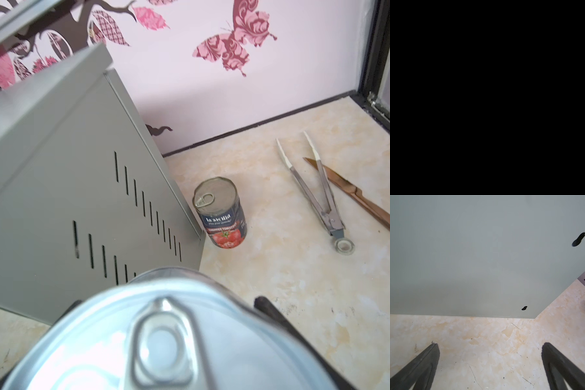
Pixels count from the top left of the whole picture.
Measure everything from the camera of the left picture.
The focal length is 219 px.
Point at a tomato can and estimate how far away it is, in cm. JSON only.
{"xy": [222, 216], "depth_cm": 33.6}
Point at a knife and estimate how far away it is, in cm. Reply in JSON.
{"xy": [364, 202], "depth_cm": 35.4}
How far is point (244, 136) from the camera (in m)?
0.573
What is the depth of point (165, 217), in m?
0.305
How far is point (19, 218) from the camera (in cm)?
14.1
